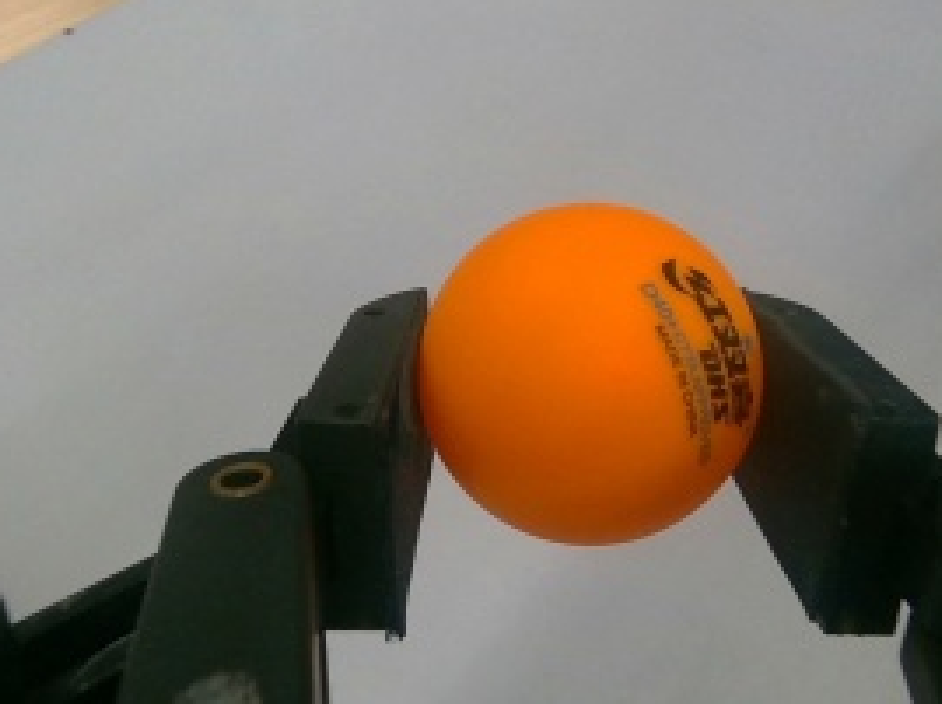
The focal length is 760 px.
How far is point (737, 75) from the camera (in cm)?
35.6
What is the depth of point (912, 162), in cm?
34.7
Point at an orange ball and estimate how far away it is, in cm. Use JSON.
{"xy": [590, 362], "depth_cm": 8.2}
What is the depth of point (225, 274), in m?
0.273
